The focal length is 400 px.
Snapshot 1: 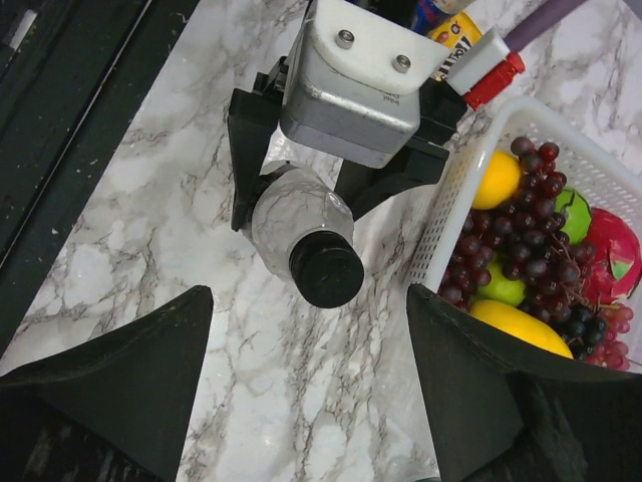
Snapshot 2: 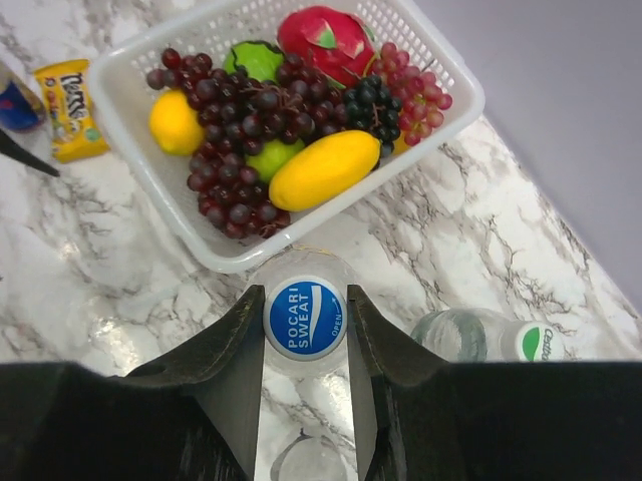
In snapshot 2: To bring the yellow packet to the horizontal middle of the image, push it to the right.
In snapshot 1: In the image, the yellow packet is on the right.
